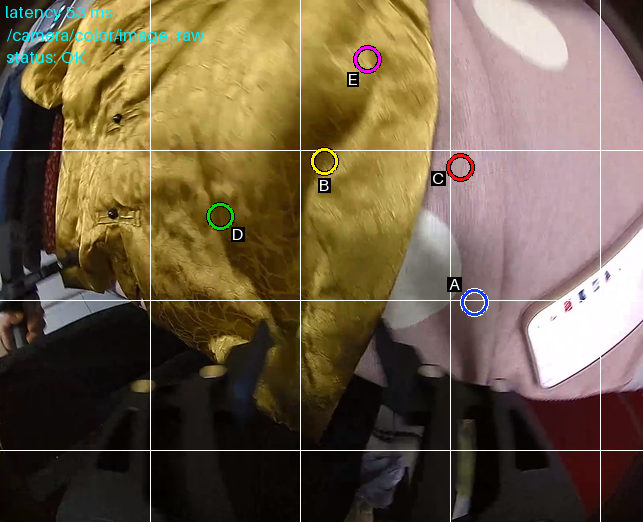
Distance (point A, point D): 6.7 in
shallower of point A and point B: point B
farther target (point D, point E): point D
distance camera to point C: 4.8 in
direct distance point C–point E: 3.2 in
